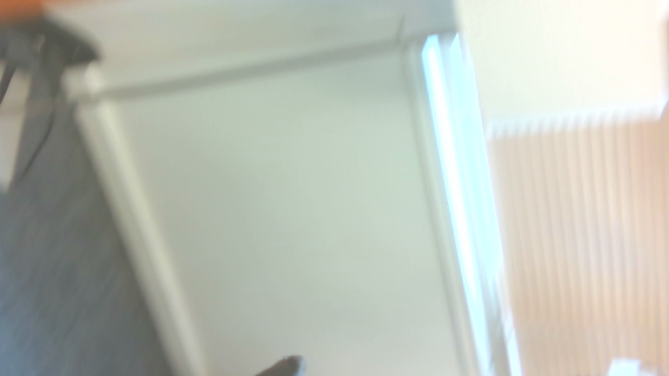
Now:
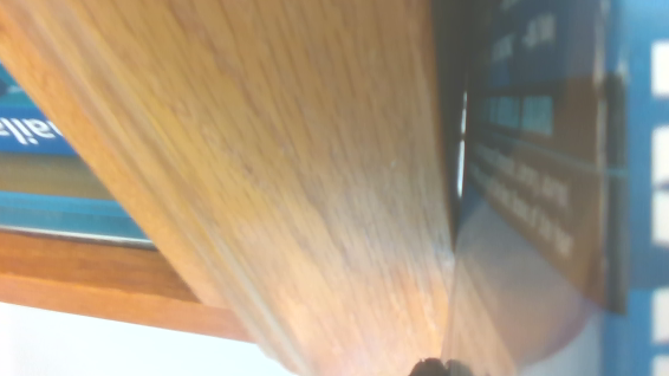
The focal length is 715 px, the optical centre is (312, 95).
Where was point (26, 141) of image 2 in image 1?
out of view
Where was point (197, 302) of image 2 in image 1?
out of view
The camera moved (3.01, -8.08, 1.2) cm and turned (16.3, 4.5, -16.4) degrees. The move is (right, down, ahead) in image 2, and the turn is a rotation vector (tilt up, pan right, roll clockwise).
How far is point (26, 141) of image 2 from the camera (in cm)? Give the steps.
Same point in image 1: out of view, so can't triangulate
Depth by eye ≈ 30.9 cm
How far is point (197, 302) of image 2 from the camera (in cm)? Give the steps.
Same point in image 1: out of view, so can't triangulate
Depth by eye ≈ 28.1 cm
